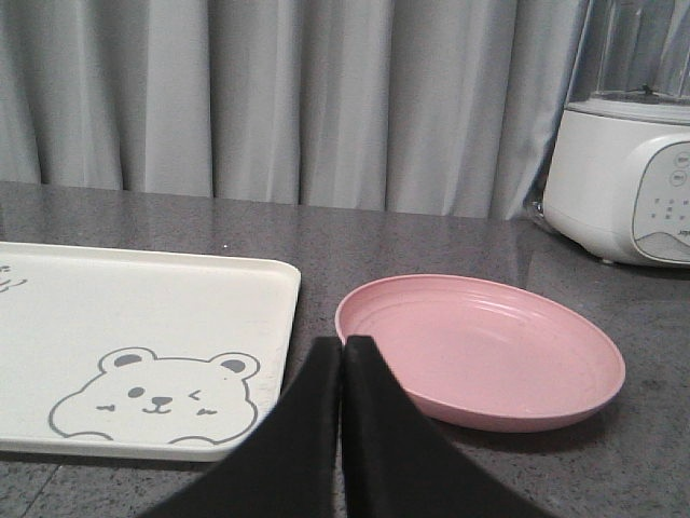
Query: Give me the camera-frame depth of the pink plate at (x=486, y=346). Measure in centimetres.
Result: 40.7 cm
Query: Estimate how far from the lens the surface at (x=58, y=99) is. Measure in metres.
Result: 0.764 m
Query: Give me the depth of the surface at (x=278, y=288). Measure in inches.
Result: 19.0 in
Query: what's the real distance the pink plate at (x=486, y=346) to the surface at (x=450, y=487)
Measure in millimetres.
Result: 359 mm
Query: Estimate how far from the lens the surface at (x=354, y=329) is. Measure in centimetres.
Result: 40.0 cm
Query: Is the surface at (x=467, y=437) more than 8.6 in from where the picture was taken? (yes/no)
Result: Yes
